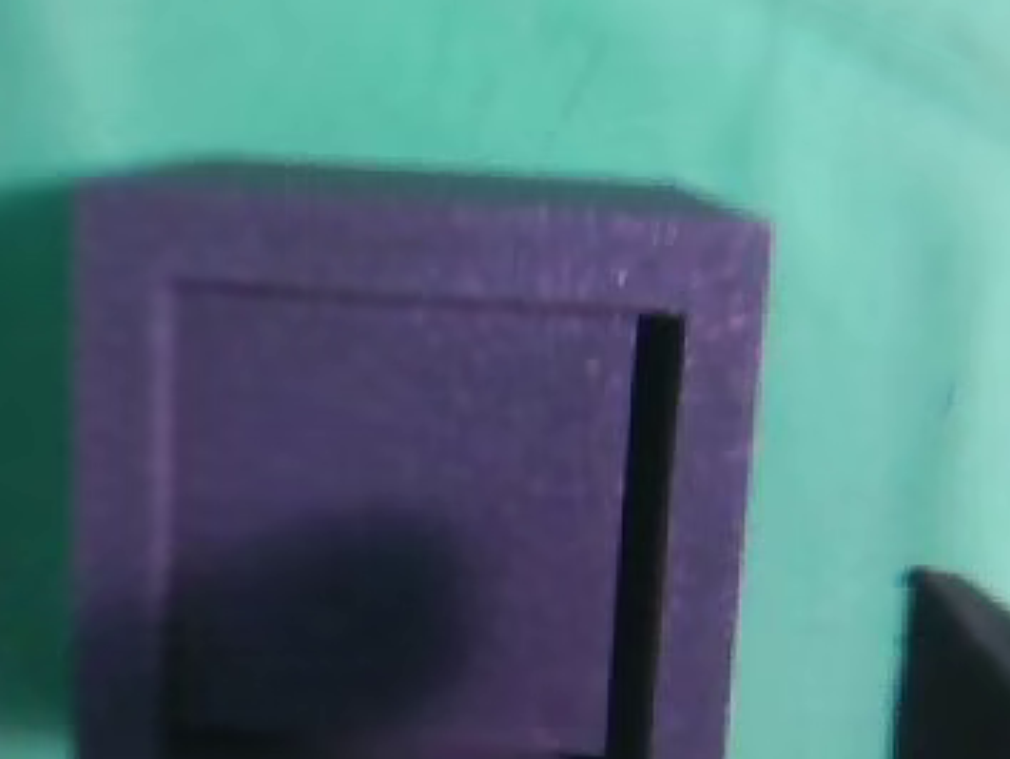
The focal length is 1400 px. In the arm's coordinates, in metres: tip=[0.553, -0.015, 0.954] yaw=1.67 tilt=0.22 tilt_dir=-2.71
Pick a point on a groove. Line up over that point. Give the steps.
Groove: pixel (115, 517)
Going straight down, the gripper lands at: (438, 371)
Offset right in the picture: about -0.041 m
Offset up in the picture: about -0.018 m
Picture right, in the arm's axes = (cos(yaw), sin(yaw)) = (cos(1.67), sin(1.67)) = (-0.099, 0.995)
Picture up, in the arm's axes = (-sin(yaw), cos(yaw)) = (-0.995, -0.099)
Move = offset right * picture right + offset up * picture up = -0.041 * (-0.099, 0.995) + (-0.018) * (-0.995, -0.099) = (0.022, -0.039) m
Target = tip + move = (0.553, -0.015) + (0.022, -0.039) = (0.575, -0.054) m
Distance to move = sqrt(0.022^2 + (-0.039)^2) = 0.045 m
Lined up already (within 0.02 m)? 0.045 >= 0.02, so no
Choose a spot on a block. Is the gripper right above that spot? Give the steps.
Block: pixel (389, 529)
Going straight down, the gripper lands at: (438, 371)
Offset right in the picture: about -0.006 m
Offset up in the picture: about -0.021 m
Picture right, in the arm's axes = (cos(yaw), sin(yaw)) = (cos(1.67), sin(1.67)) = (-0.099, 0.995)
Picture up, in the arm's axes = (-sin(yaw), cos(yaw)) = (-0.995, -0.099)
Move = offset right * picture right + offset up * picture up = -0.006 * (-0.099, 0.995) + (-0.021) * (-0.995, -0.099) = (0.021, -0.004) m
Target = tip + move = (0.553, -0.015) + (0.021, -0.004) = (0.574, -0.019) m
Distance to move = sqrt(0.021^2 + (-0.004)^2) = 0.021 m
Lined up (within 0.02 m)? 0.021 >= 0.02, so no
